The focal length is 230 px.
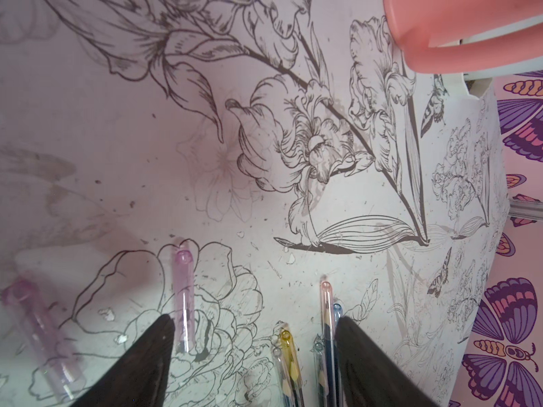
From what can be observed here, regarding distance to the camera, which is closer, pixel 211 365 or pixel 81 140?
pixel 81 140

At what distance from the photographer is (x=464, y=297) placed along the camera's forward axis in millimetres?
496

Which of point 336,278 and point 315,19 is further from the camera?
point 336,278

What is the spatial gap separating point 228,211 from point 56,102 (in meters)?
0.08

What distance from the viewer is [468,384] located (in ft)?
1.96

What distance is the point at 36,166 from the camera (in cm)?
7.5

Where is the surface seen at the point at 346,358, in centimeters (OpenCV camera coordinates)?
(2.7, 5.4, 8.8)

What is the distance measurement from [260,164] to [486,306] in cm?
80.0

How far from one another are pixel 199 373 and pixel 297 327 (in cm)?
7.8

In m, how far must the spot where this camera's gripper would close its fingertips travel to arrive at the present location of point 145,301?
0.06

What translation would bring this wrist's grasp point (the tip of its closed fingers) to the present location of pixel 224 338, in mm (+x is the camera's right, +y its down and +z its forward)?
(-23, 28, 42)

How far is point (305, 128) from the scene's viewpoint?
0.15 m

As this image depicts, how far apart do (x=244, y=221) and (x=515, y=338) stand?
2.597ft

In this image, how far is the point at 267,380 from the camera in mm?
168

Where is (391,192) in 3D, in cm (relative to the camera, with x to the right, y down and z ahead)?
(11.9, -1.1, 23.7)

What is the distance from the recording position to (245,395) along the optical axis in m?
0.16

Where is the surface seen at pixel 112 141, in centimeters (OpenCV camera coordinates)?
(-6.4, -2.3, 8.8)

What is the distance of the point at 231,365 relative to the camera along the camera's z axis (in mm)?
145

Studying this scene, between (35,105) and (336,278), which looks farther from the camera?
(336,278)

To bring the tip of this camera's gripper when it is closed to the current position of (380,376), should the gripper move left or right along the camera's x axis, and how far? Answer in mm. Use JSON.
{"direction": "right", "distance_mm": 37}

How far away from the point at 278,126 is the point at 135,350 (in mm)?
120

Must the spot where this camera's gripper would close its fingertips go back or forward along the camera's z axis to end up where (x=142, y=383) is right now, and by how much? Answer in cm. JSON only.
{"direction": "back", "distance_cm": 2.7}

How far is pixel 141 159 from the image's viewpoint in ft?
0.31

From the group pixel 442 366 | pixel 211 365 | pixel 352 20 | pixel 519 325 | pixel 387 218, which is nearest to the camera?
pixel 211 365

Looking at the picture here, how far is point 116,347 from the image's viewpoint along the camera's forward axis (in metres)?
0.10

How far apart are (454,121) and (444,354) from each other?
0.42 meters

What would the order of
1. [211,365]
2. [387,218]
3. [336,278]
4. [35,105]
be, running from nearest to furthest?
[35,105], [211,365], [336,278], [387,218]
